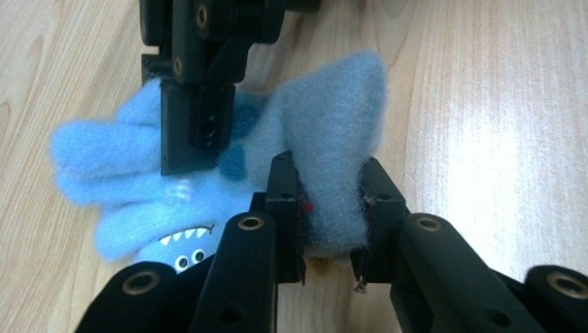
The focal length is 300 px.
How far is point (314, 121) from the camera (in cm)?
9.3
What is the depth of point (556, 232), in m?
0.103
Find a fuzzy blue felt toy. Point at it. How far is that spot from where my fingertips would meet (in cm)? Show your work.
Where the fingertips would meet: at (321, 184), depth ≈ 11.2 cm
Fuzzy blue felt toy: at (316, 120), depth ≈ 9.2 cm
Forward = object depth - fingertip depth = 9.2 - 11.2 = -2.0 cm
Right of the fingertips ≈ -0.3 cm
Down from the fingertips ≈ -2.1 cm
Total distance = √(forward² + right² + down²) = √((-2.0)² + (-0.3)² + (-2.1)²) = 2.9 cm
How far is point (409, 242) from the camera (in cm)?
6.7
